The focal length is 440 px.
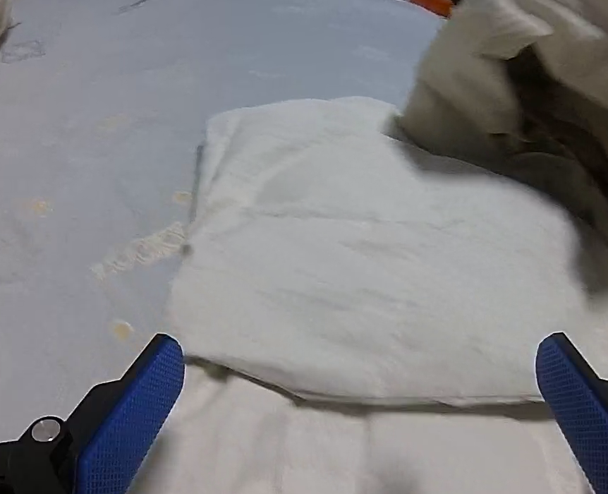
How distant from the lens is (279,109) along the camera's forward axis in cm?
35.0

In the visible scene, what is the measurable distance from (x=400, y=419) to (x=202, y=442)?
93mm

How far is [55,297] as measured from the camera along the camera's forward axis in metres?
0.233

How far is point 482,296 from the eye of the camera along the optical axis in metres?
0.219

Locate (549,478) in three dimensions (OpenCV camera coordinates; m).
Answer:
(0.126, 0.128, 0.180)

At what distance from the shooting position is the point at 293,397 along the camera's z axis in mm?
181

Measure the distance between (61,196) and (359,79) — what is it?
15.58 inches

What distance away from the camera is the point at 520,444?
0.193 meters

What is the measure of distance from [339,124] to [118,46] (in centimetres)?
33.7

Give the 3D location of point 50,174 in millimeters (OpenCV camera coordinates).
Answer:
(-209, -55, 306)

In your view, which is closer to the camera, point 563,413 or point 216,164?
point 563,413

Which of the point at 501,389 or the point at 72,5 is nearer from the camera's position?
the point at 501,389

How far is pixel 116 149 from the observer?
1.118ft

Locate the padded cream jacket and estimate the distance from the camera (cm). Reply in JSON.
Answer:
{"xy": [362, 250], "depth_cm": 23.8}

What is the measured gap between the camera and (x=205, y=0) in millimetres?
628

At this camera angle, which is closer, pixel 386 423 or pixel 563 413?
pixel 563 413

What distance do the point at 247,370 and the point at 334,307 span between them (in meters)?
0.055

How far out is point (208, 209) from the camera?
24.6cm
